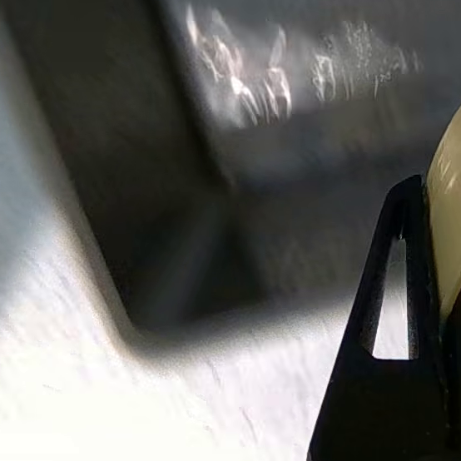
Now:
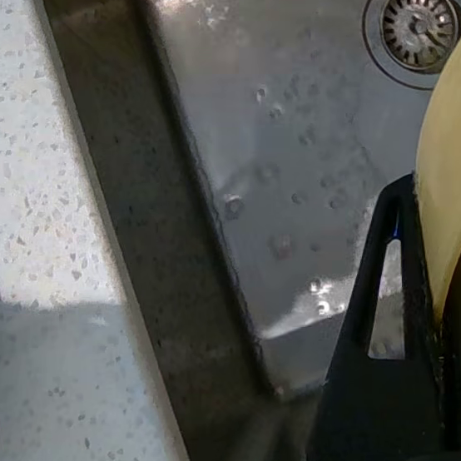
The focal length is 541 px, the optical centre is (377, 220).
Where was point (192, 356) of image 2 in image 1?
[113, 144]
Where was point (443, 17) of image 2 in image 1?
out of view
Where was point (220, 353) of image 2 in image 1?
[153, 140]
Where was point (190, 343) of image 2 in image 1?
[111, 127]
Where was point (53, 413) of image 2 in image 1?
out of view
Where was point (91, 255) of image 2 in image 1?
out of view
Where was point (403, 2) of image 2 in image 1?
out of view
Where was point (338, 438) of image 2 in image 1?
on the gripper
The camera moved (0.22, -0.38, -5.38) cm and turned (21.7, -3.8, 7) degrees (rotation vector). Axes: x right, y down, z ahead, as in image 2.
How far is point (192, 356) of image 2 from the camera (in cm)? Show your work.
Same point in image 1: (113, 144)
Lens distortion: small
With the camera's turn undone = (113, 144) rotated by (-21.7, 3.8, -7) degrees = (155, 382)
Disparity in x = 155 - 192 = -37 px
Pixels from centre = 155 - 377 = -222 px
Depth = (focal length × move right - pixels from centre × move ahead) / disparity = (541 × 0.22 - (-222) × (-5.38)) / (-37) = (119.02 - 1194.36) / (-37) = -1075.34 / (-37) = 29.1 cm
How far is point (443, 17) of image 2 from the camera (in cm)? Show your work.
Same point in image 1: out of view, so can't triangulate
Depth ≈ 48.2 cm
